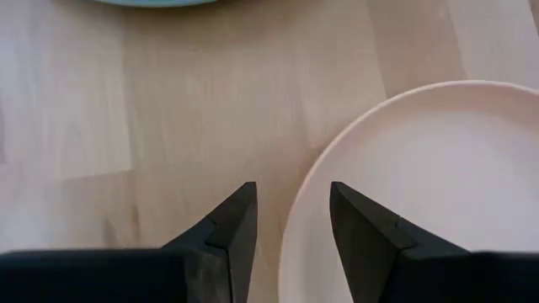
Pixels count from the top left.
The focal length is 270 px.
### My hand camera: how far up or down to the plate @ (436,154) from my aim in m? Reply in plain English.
Shift 0.005 meters up to line up.

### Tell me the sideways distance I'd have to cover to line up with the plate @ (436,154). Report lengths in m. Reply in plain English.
My estimate is 0.077 meters to the right.

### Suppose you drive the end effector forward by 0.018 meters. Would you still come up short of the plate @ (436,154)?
yes

